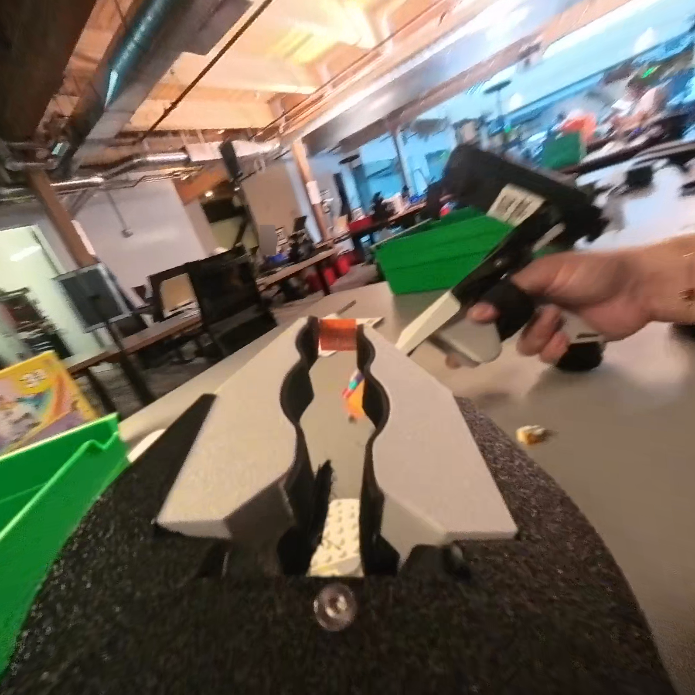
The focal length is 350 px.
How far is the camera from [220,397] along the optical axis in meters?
0.092

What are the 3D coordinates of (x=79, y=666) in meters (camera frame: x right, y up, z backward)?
(-0.034, -0.040, -0.041)

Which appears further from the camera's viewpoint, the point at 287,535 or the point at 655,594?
the point at 287,535

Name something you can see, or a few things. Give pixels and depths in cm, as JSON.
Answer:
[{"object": "small orange plastic brick", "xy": [337, 336], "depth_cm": 14.6}]

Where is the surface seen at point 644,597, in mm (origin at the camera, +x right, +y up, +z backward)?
(111, -95, -133)

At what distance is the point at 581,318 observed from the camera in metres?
0.264

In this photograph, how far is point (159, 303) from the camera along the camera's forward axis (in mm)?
2514

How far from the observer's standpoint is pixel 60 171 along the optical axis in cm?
437.1

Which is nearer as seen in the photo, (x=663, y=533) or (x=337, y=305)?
(x=663, y=533)

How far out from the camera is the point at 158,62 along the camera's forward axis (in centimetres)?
297.3

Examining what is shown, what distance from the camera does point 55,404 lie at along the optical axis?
365mm

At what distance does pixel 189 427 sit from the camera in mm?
82

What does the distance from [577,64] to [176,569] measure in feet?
22.824

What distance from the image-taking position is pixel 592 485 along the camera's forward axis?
0.184 m

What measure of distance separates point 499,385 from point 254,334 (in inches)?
86.61

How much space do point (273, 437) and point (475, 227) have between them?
1.742ft

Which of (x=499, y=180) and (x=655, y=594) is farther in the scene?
(x=499, y=180)
